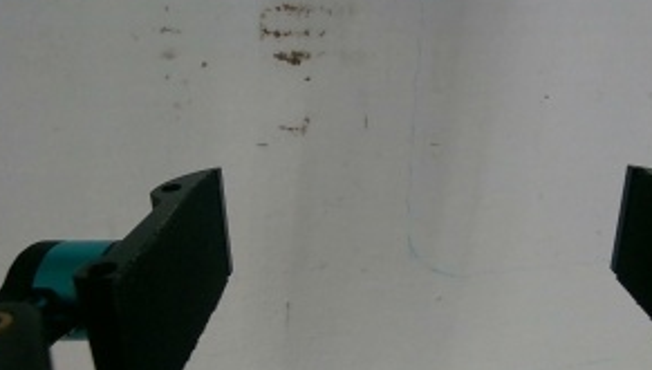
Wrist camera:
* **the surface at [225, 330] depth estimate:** 10.0 inches
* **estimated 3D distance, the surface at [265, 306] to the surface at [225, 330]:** 0.9 inches
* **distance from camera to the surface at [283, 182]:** 9.4 inches
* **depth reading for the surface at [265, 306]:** 10.0 inches
